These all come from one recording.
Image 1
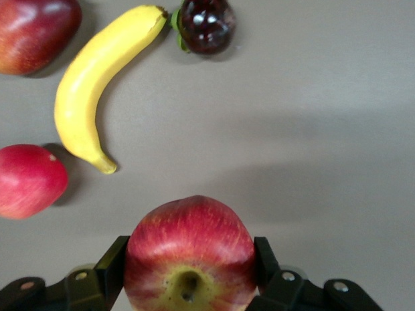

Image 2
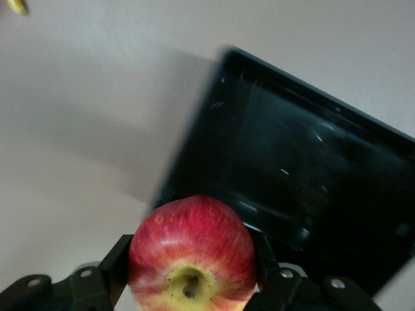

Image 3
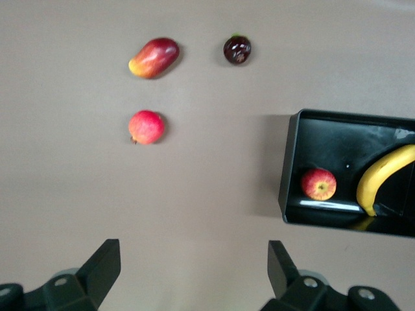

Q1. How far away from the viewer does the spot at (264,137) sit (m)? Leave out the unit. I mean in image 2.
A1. 0.391

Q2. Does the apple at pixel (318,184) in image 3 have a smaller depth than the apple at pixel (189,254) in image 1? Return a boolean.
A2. false

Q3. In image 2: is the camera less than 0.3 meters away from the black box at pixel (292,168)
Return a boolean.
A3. false

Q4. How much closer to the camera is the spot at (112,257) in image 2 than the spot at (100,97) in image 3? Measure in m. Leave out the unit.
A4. 0.496

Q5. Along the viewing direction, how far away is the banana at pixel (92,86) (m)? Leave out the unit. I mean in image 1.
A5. 0.270

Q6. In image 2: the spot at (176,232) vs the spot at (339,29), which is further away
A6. spot at (339,29)

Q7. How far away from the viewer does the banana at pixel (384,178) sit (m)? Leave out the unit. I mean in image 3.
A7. 0.562

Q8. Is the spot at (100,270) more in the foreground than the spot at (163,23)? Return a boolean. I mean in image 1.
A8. true

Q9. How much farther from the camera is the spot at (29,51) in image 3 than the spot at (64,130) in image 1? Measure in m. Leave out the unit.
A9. 0.344

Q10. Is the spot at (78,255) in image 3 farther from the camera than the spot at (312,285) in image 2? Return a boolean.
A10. true

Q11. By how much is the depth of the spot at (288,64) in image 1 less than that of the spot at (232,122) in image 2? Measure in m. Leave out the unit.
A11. 0.094

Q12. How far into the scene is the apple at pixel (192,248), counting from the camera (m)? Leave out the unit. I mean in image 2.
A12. 0.123

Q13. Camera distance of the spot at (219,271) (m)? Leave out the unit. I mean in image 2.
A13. 0.123

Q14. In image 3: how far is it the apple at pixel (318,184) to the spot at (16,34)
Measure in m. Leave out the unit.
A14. 0.802

